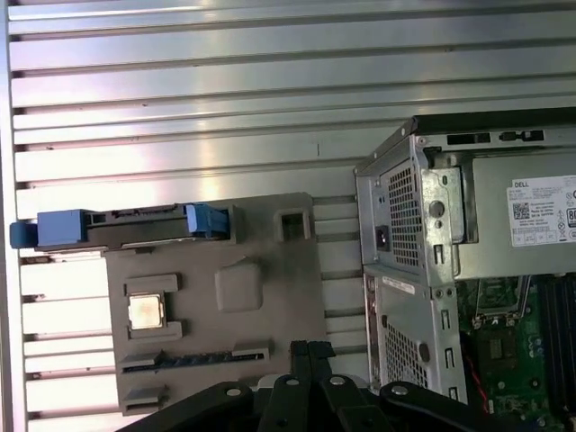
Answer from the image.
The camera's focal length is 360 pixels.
Find the depth of the disk near (136, 228). In cm, please. Digits only. Answer: 22.0
Who's closer to the camera, the surface at (411, 194) or the surface at (375, 234)? Answer: surface at (411, 194)
Can you measure the surface at (564, 311) to the disk near (136, 228) (cm)? Digits only. Answer: 40.9
I need to know: is the surface at (564, 311) over 74cm from the camera? Answer: nope
The surface at (497, 405) — depth (cm)? Digits only. Answer: 35.9
What is the true 3D distance from the surface at (411, 194) to the surface at (351, 110) (cm)? Digits only. Answer: 15.9
